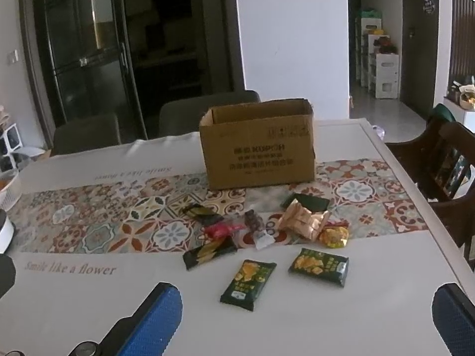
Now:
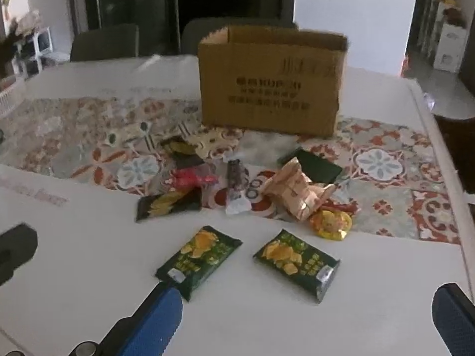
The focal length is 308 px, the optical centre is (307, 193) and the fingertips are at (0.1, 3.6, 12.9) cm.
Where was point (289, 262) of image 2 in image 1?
[315, 266]
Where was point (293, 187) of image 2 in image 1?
[301, 219]
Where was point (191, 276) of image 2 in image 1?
[250, 293]
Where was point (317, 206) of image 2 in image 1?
[321, 228]
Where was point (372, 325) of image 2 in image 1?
[383, 293]
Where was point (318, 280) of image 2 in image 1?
[338, 272]
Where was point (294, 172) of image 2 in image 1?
[297, 209]
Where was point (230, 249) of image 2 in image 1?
[270, 269]
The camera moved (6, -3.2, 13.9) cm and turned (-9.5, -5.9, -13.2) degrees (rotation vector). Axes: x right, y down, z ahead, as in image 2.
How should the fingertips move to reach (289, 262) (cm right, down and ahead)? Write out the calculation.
In image 1: (315, 266)
Lens distortion: small
With the camera's turn undone = (315, 266) rotated by (9.5, 5.9, 13.2) degrees = (335, 218)
Shift in x = 335 − 289 = 46 px
Pixels from centre = 335 − 307 = 28 px
Depth = (focal length × move right − pixels from centre × move ahead) / shift = (308 × 6 − 28 × 13.9) / 46 = (1848 − 389.2) / 46 = 1458.8 / 46 = 31.7 cm
Right of the camera = (x − centre x) × depth / focal length = (289 − 307) × 31.7 / 308 = -1.9 cm
Down from the camera = (y − centre y) × depth / focal length = (262 − 193) × 31.7 / 308 = 7.1 cm
From the fingertips = (right, down, depth) − fingertips = (-1.9, 7.1, 31.7) − (0.1, 3.6, 12.9) = (-2.0, 3.5, 18.8) cm
Between the fingers? no
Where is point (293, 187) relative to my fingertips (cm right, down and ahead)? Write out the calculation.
In image 1: (301, 219)
Lens distortion: small
With the camera's turn undone = (301, 219) rotated by (9.5, 5.9, 13.2) degrees = (333, 170)
Shift in x = 333 − 293 = 40 px
Pixels from centre = 333 − 307 = 26 px
Depth = (focal length × move right − pixels from centre × move ahead) / shift = (308 × 6 − 26 × 13.9) / 40 = (1848 − 361.4) / 40 = 1486.6 / 40 = 37.2 cm
Right of the camera = (x − centre x) × depth / focal length = (293 − 307) × 37.2 / 308 = -1.7 cm
Down from the camera = (y − centre y) × depth / focal length = (187 − 193) × 37.2 / 308 = -0.7 cm
From the fingertips = (right, down, depth) − fingertips = (-1.7, -0.7, 37.2) − (0.1, 3.6, 12.9) = (-1.8, -4.3, 24.3) cm
Between the fingers? no
